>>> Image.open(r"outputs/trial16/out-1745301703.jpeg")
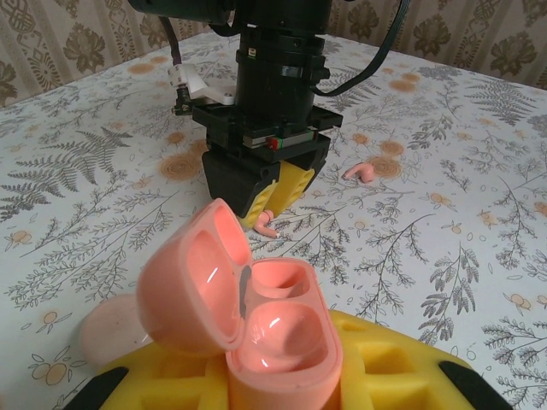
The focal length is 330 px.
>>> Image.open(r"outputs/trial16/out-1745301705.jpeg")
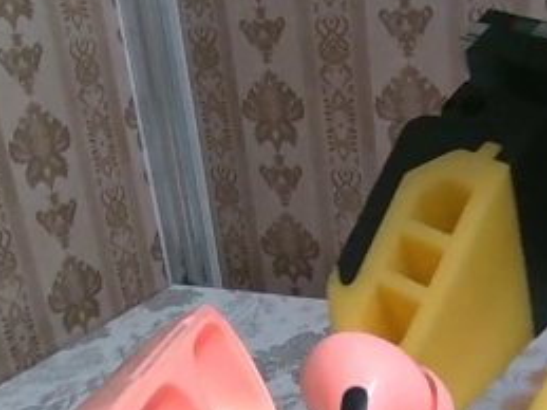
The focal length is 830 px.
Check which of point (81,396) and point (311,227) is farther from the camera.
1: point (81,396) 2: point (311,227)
2
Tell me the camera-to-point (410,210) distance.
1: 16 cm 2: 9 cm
1
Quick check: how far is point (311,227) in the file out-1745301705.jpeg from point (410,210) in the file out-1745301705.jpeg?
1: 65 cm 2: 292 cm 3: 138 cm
1
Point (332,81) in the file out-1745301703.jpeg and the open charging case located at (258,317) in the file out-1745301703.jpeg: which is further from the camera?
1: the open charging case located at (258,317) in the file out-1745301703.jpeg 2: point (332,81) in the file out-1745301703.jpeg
2
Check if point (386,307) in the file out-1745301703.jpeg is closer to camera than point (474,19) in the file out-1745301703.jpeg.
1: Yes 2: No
1
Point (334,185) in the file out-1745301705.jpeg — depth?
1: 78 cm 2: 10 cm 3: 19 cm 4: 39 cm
1
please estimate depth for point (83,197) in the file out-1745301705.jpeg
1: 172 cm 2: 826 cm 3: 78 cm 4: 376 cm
3
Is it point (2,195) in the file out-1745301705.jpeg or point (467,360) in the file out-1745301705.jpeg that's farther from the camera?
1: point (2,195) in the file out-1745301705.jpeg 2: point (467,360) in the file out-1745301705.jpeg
1
